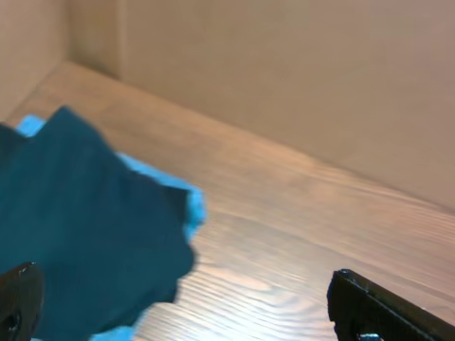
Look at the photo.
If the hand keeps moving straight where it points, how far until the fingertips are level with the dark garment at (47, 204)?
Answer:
approximately 19.7 centimeters
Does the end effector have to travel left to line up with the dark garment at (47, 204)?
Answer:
yes
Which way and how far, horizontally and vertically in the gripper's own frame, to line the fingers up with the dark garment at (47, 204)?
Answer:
left 14.5 centimeters and down 9.7 centimeters
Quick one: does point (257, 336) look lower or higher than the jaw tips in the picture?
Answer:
lower
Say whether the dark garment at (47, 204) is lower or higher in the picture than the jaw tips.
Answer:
higher
